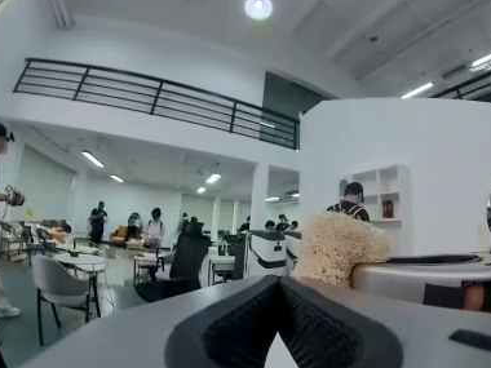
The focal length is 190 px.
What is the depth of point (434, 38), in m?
3.50
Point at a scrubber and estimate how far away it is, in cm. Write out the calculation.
Pixel: (344, 247)
Endpoints: (299, 241), (387, 259)
Span in the image = √((387 - 299)² + (259 - 241)²) = 90 px
True span ≈ 6.8 cm
Distance = focal length · true span / span in the image = 190 · 6.8 / 90 = 14.4 cm
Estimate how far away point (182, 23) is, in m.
3.22
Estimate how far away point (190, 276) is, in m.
1.69
